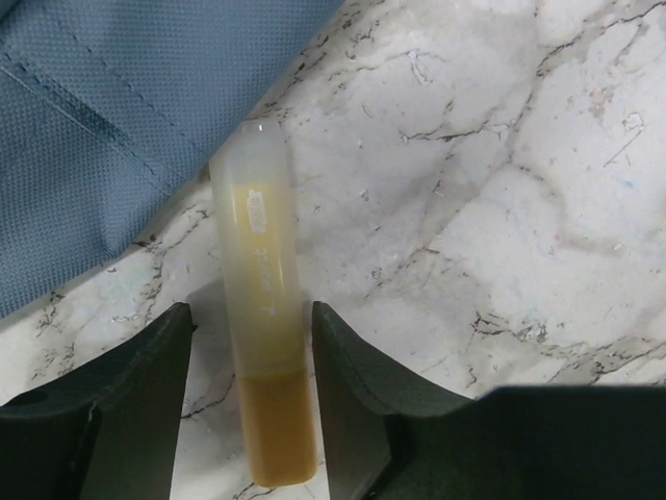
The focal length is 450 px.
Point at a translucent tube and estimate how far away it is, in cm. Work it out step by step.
Pixel: (259, 240)
Edge pixels: (227, 308), (301, 299)
Size in the image = √((301 − 227)² + (308 − 299)²) = 75 px
Actual size ≈ 2.4 cm
Depth = focal length × actual size ÷ size in the image = 450 × 2.4 ÷ 75 = 14.4 cm
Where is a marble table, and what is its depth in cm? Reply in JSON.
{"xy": [504, 208], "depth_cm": 15.6}
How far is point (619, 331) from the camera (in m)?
0.167
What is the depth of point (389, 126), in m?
0.148
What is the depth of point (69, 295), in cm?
14.9
